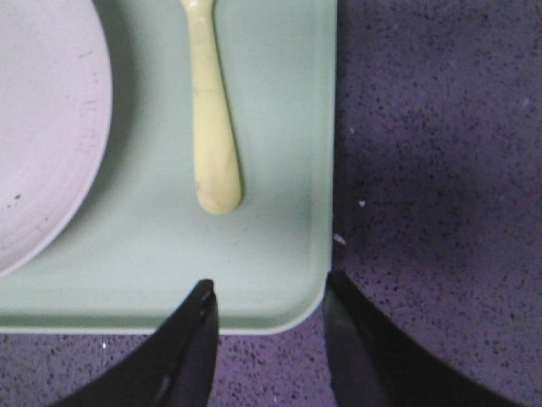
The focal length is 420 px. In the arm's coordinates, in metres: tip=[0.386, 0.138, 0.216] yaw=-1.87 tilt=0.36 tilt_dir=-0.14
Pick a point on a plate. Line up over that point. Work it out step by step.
Plate: pixel (55, 74)
Going straight down, the gripper lands at: (288, 255)
Gap right in the picture ≈ -0.115 m
Gap up in the picture ≈ 0.094 m
Picture right, in the arm's axes = (cos(yaw), sin(yaw)) = (cos(-1.87), sin(-1.87)) = (-0.295, -0.956)
Picture up, in the arm's axes = (-sin(yaw), cos(yaw)) = (0.956, -0.295)
Move = gap right × picture right + gap up × picture up = -0.115 × (-0.295, -0.956) + 0.094 × (0.956, -0.295) = (0.124, 0.082) m
New position = tip + move = (0.386, 0.138) + (0.124, 0.082) = (0.510, 0.220) m
Distance to move = √(0.124² + 0.082²) = 0.149 m
Lined up before moving (within 0.02 m)? 0.149 ≥ 0.02, so no
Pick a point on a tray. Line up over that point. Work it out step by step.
Tray: pixel (140, 242)
Going straight down, the gripper lands at: (288, 255)
Gap right in the picture ≈ -0.076 m
Gap up in the picture ≈ 0.008 m
Picture right, in the arm's axes = (cos(yaw), sin(yaw)) = (cos(-1.87), sin(-1.87)) = (-0.295, -0.956)
Picture up, in the arm's axes = (-sin(yaw), cos(yaw)) = (0.956, -0.295)
Move = gap right × picture right + gap up × picture up = -0.076 × (-0.295, -0.956) + 0.008 × (0.956, -0.295) = (0.030, 0.070) m
New position = tip + move = (0.386, 0.138) + (0.030, 0.070) = (0.416, 0.208) m
Distance to move = √(0.030² + 0.070²) = 0.076 m
Lined up before moving (within 0.02 m)? 0.076 ≥ 0.02, so no
